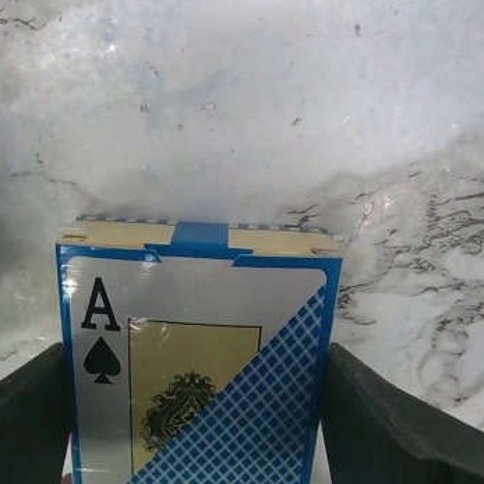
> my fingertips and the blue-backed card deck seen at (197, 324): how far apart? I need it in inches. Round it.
about 1 in
